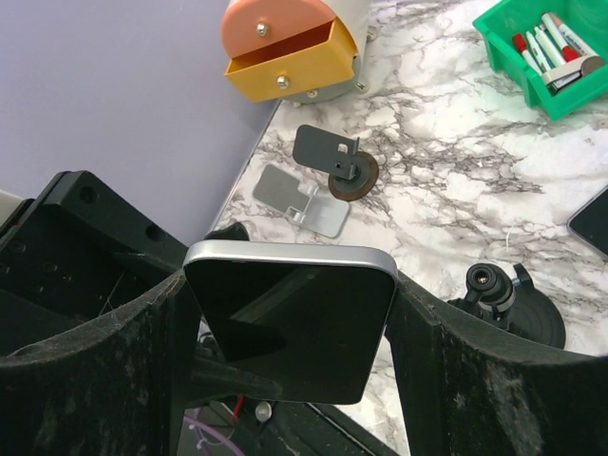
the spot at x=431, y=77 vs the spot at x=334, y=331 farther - the spot at x=431, y=77
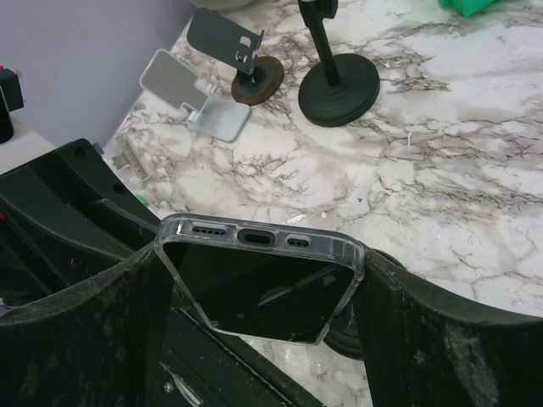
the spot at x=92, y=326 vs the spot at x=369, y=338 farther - the spot at x=369, y=338
